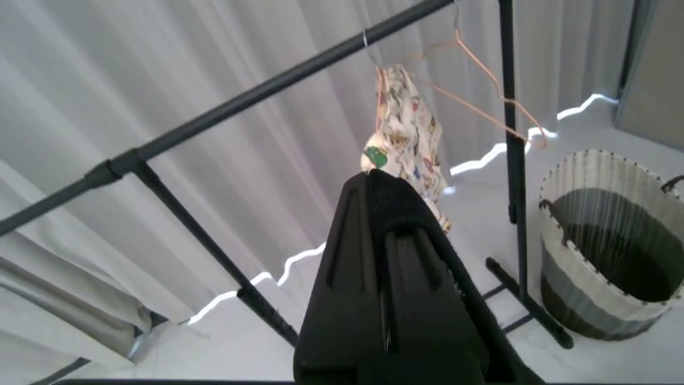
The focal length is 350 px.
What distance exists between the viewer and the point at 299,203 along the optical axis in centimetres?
162.4

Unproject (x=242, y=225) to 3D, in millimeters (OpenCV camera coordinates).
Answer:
(-434, 142, 1571)

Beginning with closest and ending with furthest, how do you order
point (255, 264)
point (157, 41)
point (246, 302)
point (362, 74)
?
point (246, 302) < point (157, 41) < point (362, 74) < point (255, 264)

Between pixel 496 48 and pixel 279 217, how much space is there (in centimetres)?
120.8

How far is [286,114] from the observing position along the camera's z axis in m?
1.36

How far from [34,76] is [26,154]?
0.26m

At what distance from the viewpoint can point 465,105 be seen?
5.238 feet

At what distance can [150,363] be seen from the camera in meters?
1.66

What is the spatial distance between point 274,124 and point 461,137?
0.92 meters

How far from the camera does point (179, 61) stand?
1.12 m

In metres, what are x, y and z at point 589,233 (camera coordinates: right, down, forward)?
(0.898, 0.144, 1.237)

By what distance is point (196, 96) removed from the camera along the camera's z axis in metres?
1.20

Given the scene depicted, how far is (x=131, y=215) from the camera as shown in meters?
1.35

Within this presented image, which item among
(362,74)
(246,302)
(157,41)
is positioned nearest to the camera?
(246,302)

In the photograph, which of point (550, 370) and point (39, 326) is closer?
point (550, 370)

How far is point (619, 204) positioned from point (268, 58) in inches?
50.04

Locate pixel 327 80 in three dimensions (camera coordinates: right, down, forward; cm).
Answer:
(-4.3, -43.2, 134.1)

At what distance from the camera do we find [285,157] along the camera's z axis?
1.47 meters

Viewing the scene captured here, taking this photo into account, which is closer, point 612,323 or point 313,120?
point 612,323

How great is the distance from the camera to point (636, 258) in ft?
3.72

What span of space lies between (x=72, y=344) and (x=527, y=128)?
93.35 inches

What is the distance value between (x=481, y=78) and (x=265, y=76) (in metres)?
0.95

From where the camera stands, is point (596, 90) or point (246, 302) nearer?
point (246, 302)
